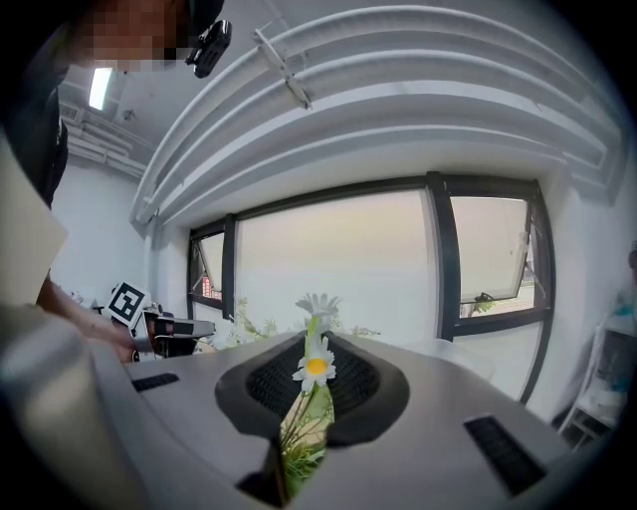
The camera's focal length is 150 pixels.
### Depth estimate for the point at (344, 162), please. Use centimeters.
Maybe 67.7 cm.

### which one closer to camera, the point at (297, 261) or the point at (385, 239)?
The point at (385, 239), by the look of it.

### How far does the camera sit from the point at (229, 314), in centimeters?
About 117.9 cm from the camera.

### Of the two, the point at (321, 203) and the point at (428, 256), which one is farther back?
The point at (321, 203).

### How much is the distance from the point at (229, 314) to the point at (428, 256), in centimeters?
That's roughly 156.2 cm.

